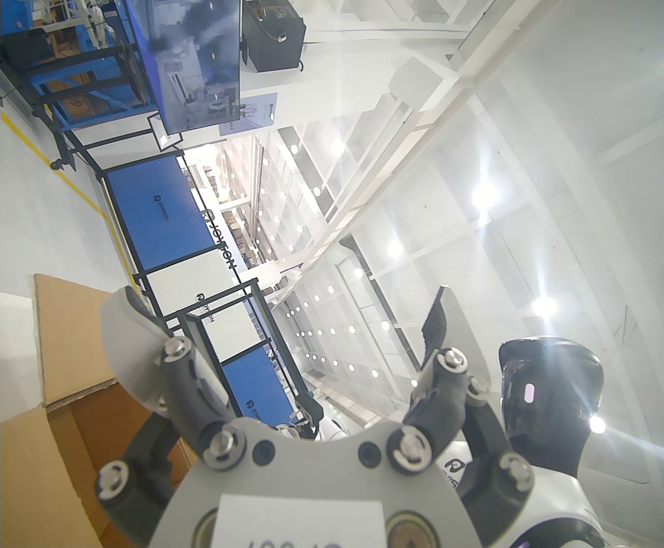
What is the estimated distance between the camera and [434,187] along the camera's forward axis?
4998mm

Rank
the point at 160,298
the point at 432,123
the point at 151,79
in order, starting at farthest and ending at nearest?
1. the point at 432,123
2. the point at 160,298
3. the point at 151,79

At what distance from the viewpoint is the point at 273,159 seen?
6101 mm

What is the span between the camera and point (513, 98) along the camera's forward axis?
3.737 meters

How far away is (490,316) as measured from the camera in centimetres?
449.3

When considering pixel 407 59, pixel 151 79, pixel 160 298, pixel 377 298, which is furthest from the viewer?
pixel 377 298

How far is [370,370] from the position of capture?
6659mm

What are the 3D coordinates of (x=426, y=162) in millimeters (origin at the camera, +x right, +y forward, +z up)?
(2271, 5075, 2404)

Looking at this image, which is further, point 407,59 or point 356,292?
point 356,292

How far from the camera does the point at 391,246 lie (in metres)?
5.757

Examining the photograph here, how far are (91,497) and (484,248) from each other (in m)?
5.564

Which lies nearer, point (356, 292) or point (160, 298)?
point (160, 298)

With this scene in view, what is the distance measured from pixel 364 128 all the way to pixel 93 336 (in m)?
5.932

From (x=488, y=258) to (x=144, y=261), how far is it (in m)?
5.459

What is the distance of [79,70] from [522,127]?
5.714 m

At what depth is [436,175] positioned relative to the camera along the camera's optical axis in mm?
4961

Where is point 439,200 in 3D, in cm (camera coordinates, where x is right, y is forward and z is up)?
(246.3, 493.9, 157.9)

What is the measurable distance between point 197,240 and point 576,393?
343.4 centimetres

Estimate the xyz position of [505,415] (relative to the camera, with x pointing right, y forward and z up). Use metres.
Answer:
(0.410, 0.516, -0.299)

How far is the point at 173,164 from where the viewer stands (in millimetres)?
3237

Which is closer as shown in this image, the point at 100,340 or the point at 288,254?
the point at 100,340

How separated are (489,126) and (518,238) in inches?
79.45

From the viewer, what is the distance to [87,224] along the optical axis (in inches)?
86.33
